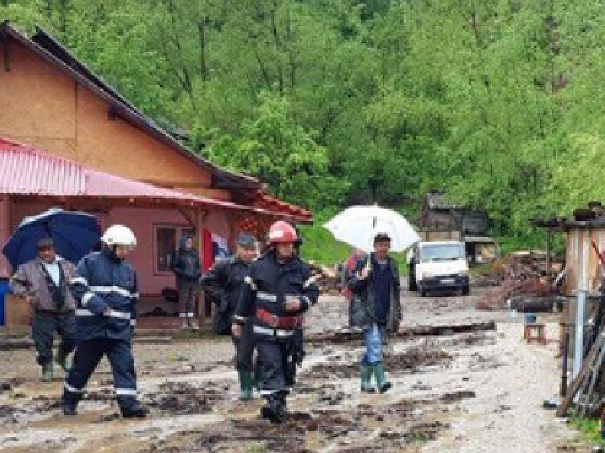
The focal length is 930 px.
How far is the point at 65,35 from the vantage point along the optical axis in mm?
49735

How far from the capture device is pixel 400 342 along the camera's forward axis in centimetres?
1957

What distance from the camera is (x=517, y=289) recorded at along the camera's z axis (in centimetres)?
3151

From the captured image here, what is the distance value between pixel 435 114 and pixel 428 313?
27207mm

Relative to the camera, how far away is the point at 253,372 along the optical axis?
1191 centimetres

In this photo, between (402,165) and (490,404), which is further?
(402,165)

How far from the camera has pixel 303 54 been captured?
51.3m

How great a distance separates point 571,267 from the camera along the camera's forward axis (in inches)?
892

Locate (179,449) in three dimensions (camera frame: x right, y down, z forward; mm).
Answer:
(-1148, 2114, 8979)

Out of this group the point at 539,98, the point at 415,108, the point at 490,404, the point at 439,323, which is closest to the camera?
the point at 490,404

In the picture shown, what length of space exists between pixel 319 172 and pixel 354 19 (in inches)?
532

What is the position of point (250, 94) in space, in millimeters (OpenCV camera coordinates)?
(-2648, -6982, 51142)

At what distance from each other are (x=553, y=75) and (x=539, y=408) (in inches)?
1444

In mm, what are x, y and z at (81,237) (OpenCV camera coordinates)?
(-3558, 199, 15971)

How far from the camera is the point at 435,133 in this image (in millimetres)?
53871

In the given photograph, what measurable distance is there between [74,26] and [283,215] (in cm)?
2428

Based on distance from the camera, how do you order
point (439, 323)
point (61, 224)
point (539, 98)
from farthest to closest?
point (539, 98) > point (439, 323) > point (61, 224)

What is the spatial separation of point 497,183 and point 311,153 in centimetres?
905

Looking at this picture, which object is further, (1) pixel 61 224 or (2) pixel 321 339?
(2) pixel 321 339

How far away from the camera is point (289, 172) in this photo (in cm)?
4581

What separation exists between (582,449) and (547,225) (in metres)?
16.7

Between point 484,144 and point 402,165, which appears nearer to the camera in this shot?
point 484,144

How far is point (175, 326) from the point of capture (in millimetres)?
22906
